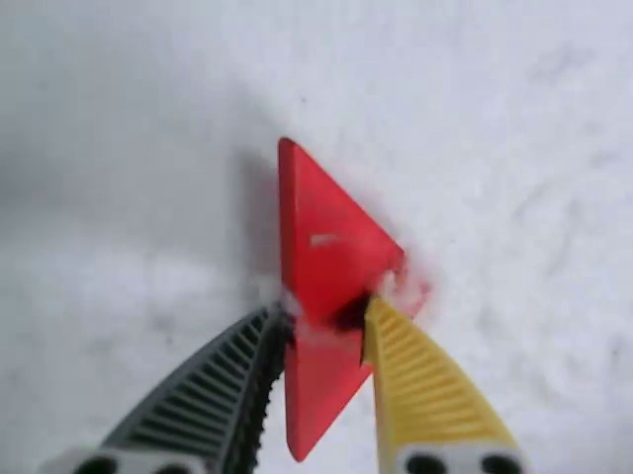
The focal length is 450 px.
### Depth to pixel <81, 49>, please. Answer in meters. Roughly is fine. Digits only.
0.09

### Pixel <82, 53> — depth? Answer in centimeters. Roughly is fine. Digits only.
9

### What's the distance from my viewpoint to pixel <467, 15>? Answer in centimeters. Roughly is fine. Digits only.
9

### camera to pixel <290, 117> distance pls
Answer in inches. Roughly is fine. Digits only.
4

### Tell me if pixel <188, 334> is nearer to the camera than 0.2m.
Yes

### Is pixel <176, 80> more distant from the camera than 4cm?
Yes

